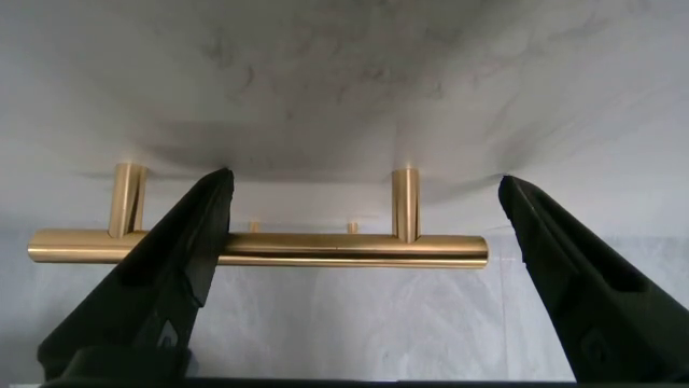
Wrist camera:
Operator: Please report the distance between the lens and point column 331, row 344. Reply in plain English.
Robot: Relative to the camera, point column 331, row 344 sits at a depth of 0.493 metres.
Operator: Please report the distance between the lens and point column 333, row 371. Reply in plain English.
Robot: Relative to the camera, point column 333, row 371 sits at a depth of 0.485 metres.
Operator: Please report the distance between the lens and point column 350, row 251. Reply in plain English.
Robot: Relative to the camera, point column 350, row 251 sits at a depth of 0.129 metres.
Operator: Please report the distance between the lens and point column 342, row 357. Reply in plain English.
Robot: Relative to the camera, point column 342, row 357 sits at a depth of 0.491 metres.
